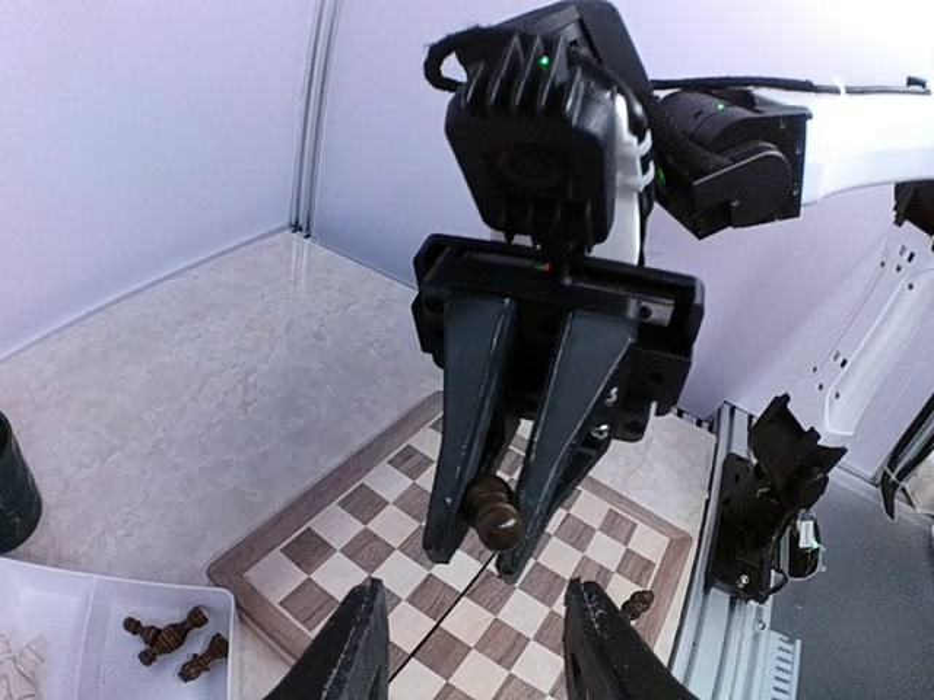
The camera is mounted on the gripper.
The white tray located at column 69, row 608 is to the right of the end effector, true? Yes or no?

No.

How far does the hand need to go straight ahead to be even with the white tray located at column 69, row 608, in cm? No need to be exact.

Approximately 9 cm.

